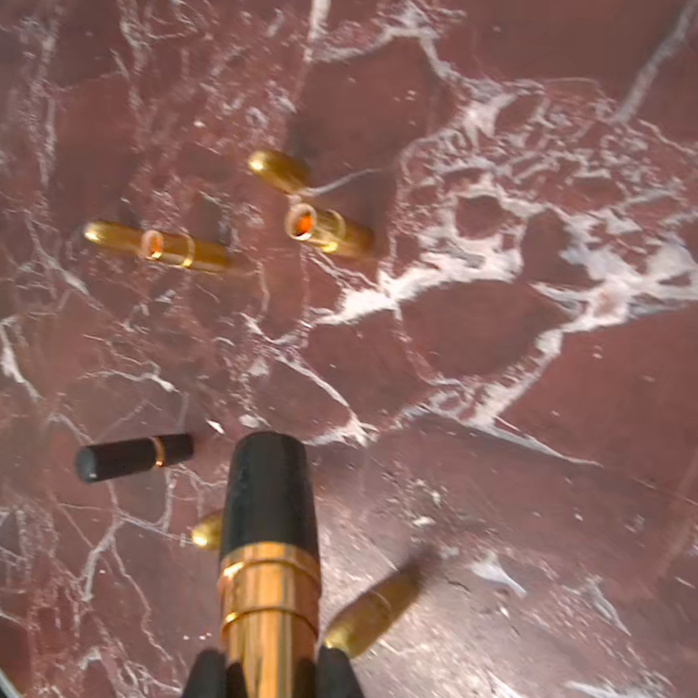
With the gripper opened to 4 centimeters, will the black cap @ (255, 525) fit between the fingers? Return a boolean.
true
